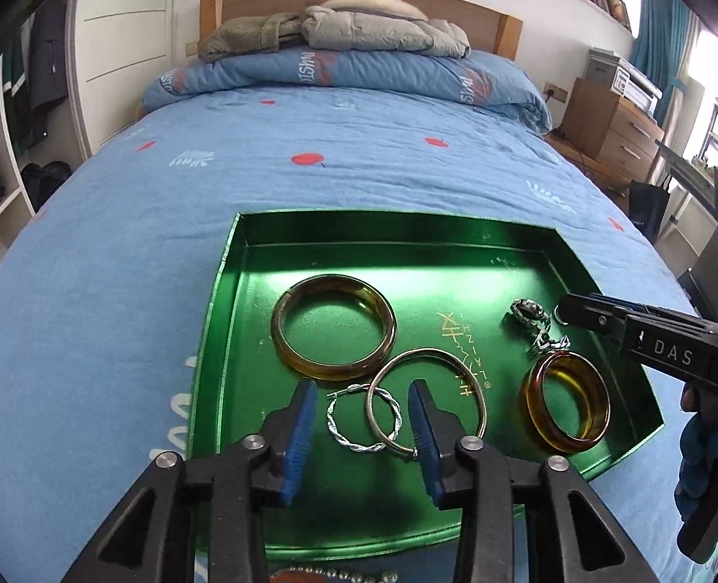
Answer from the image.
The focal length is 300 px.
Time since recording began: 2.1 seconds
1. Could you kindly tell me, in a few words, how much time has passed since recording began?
2.1 seconds
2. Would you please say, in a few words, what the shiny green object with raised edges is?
A metallic green tray
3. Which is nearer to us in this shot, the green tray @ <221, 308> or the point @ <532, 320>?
the green tray
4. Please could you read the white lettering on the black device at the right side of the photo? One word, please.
DAS
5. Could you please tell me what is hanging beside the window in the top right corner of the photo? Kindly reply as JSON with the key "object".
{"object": "curtain"}
